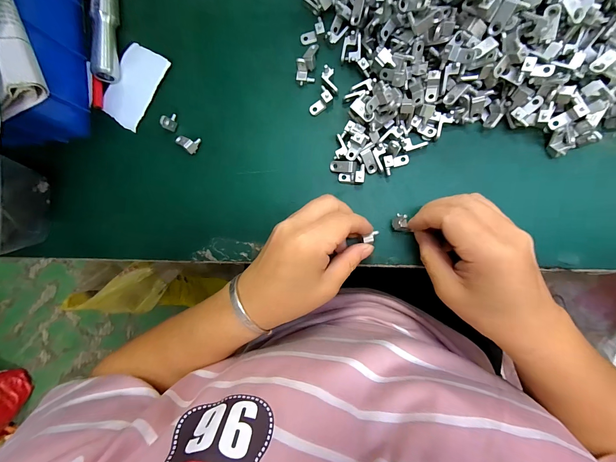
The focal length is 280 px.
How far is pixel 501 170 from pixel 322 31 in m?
0.20

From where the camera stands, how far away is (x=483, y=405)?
0.19m

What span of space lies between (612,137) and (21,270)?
184.5cm

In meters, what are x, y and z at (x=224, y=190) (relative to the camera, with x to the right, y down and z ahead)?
(-0.087, -0.042, 0.292)

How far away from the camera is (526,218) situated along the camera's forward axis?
0.25m

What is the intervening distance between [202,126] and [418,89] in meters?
0.21

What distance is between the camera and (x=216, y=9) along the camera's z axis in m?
0.28

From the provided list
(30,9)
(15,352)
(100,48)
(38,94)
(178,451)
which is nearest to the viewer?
(178,451)

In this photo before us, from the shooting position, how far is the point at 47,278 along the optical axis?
123.7 cm

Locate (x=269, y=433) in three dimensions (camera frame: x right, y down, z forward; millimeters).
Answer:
(-22, 117, 162)

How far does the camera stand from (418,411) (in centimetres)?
19.3

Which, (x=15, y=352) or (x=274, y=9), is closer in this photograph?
(x=274, y=9)

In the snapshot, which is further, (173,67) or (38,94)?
(173,67)

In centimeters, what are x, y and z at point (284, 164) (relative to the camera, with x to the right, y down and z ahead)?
(-2.3, -6.5, 27.5)

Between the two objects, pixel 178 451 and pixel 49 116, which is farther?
pixel 49 116

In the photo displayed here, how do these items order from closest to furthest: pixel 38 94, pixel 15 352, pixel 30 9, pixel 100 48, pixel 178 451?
pixel 178 451 < pixel 38 94 < pixel 30 9 < pixel 100 48 < pixel 15 352

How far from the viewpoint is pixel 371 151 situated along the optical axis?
0.25 meters

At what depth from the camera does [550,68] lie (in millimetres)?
215

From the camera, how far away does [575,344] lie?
20.0cm

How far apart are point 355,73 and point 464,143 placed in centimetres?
12.1

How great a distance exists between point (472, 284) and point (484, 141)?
0.458 feet

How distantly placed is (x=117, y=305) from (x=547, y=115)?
2.277 feet

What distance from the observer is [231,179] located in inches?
11.36
